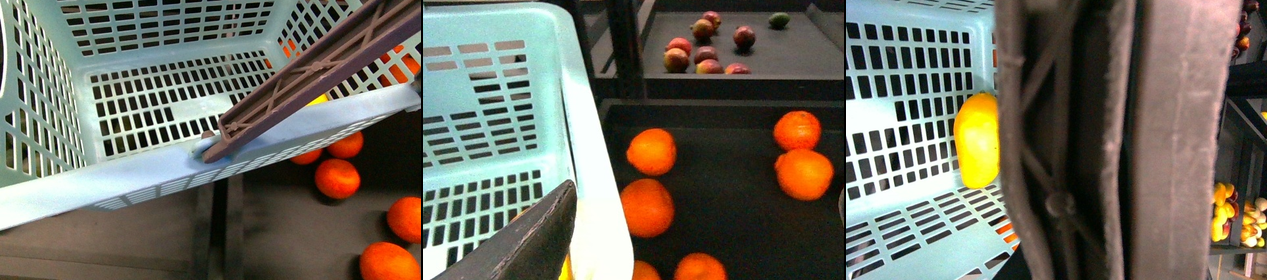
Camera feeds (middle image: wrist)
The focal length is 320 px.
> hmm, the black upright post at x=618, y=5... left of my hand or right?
left
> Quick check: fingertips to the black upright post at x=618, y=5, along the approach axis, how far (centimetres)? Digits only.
34.2
